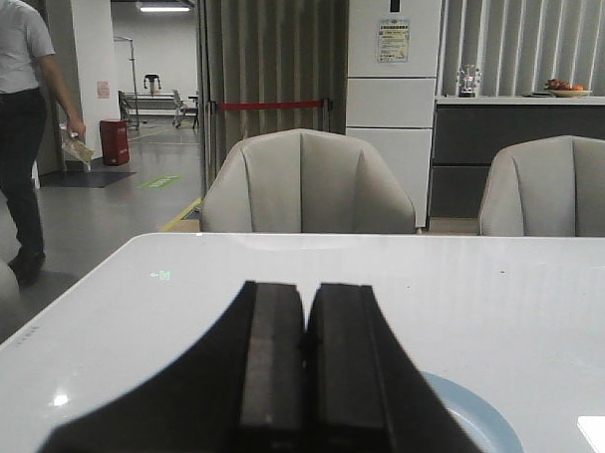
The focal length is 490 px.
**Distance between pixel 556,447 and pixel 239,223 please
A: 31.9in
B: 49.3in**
A

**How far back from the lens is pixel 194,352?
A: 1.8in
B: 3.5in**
B

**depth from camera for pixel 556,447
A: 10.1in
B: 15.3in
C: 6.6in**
B

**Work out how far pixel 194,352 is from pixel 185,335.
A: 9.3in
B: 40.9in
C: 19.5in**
C

